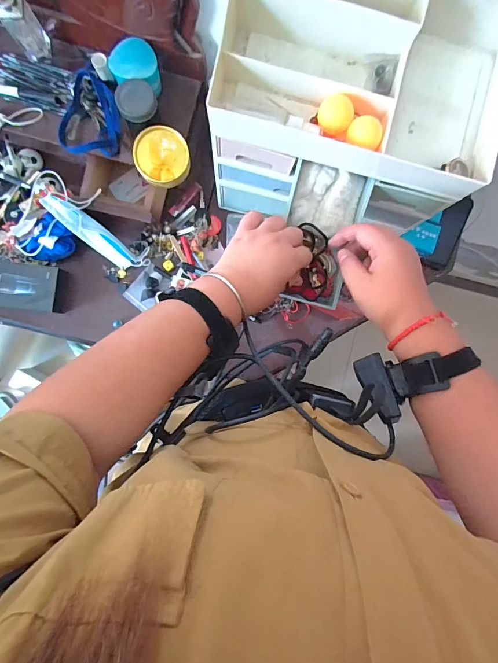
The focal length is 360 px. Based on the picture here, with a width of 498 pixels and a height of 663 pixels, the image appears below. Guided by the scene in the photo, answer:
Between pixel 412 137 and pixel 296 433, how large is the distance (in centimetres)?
37.2

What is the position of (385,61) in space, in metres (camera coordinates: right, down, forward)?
(0.155, -0.306, 0.408)

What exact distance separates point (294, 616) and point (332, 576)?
0.074ft

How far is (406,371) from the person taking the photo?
14.09 inches

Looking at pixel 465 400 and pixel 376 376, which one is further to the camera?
pixel 376 376

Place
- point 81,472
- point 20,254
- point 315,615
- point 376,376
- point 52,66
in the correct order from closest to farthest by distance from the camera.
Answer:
1. point 315,615
2. point 81,472
3. point 376,376
4. point 52,66
5. point 20,254

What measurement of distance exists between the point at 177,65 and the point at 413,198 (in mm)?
414

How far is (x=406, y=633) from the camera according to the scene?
140 mm

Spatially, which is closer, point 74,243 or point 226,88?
point 226,88

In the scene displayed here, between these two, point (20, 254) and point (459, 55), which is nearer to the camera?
point (459, 55)

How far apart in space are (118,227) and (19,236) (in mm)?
180

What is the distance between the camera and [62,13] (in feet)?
1.696

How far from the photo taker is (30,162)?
659 mm

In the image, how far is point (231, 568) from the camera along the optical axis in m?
0.145

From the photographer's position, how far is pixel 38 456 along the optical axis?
0.795 ft

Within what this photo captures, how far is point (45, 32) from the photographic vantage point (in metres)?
0.564

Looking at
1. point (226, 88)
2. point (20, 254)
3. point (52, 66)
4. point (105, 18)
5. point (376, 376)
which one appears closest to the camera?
point (376, 376)

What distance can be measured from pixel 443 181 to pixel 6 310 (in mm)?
709

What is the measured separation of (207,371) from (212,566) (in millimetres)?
272

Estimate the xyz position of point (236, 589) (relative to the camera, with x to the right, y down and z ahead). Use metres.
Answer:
(-0.005, 0.100, 0.140)

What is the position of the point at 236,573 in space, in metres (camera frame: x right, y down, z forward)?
(-0.005, 0.097, 0.145)

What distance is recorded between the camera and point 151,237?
67.0 cm

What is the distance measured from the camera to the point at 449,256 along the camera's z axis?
0.706 metres
